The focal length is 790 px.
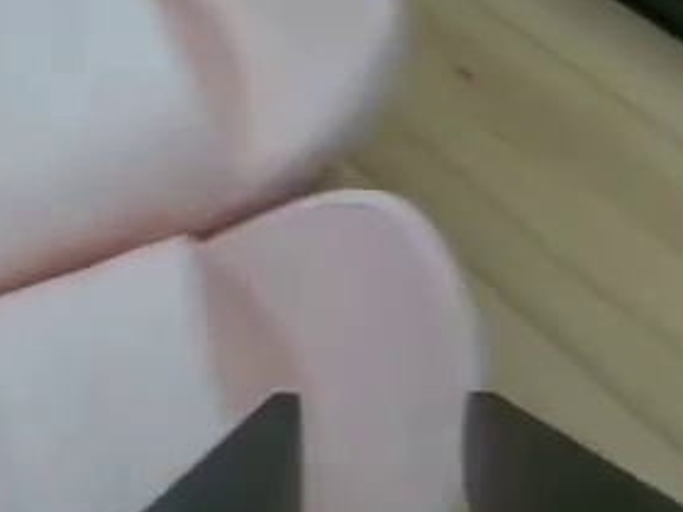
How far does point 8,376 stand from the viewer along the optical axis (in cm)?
16.3

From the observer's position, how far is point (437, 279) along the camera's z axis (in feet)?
0.541

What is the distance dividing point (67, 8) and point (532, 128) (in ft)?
0.730

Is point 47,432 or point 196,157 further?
point 196,157

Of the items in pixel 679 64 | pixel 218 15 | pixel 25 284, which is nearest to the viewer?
pixel 25 284

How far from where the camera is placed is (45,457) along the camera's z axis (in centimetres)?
15.8

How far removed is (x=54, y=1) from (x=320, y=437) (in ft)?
0.393

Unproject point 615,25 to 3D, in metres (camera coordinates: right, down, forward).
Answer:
(0.120, -0.100, 0.352)

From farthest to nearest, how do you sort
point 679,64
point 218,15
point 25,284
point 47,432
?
point 679,64 > point 218,15 > point 25,284 > point 47,432

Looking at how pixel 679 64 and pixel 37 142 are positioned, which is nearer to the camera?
pixel 37 142

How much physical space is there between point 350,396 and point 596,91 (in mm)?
233

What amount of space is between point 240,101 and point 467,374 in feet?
0.288

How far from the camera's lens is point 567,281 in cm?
33.5

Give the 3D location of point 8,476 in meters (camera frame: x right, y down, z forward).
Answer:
(-0.067, 0.045, 0.156)

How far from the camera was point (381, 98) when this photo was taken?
196 millimetres

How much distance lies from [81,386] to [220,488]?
9.8cm

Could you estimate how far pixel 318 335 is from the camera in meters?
0.172

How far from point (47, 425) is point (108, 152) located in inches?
2.43

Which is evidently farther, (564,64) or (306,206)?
(564,64)

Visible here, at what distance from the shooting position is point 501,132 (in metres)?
0.356

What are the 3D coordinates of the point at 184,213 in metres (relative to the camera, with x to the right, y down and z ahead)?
(-0.037, -0.010, 0.187)

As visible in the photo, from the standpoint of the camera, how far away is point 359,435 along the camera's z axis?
16.5 cm

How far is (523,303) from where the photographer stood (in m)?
0.338
